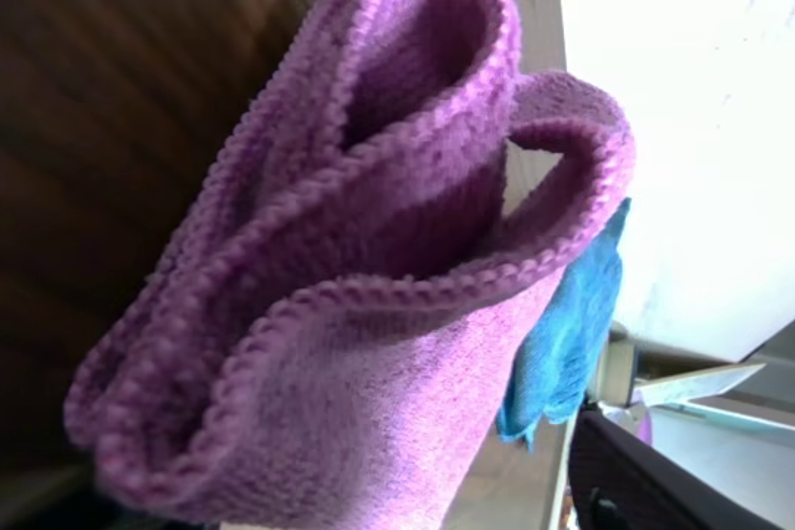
Question: Is the cloth near (283, 399) leftwards compared to the claw? Write 1 for yes and 0 for no.
Answer: 1

Question: Please report the up or down distance, in the wrist camera image, between the gripper's pointing line and the cloth near (283, 399).
Answer: 0.026 meters up

